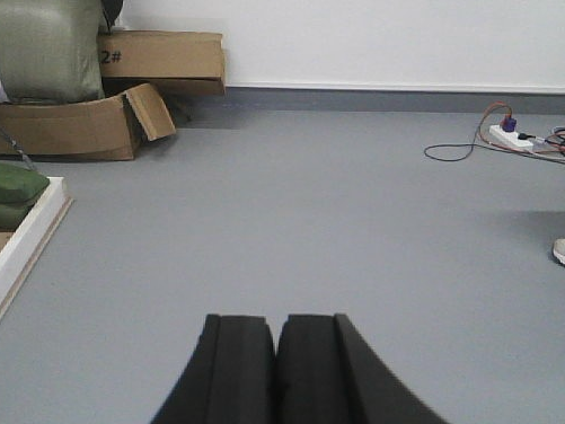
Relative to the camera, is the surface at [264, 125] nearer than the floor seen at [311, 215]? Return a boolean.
false
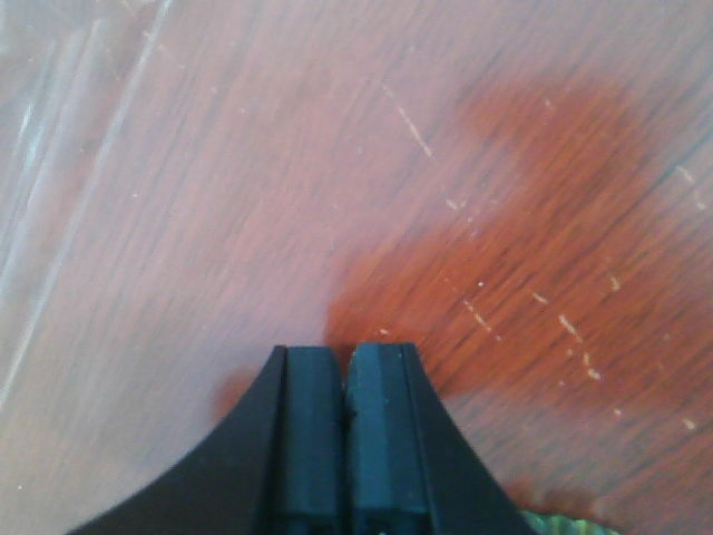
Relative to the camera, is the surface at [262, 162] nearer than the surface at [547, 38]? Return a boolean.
false
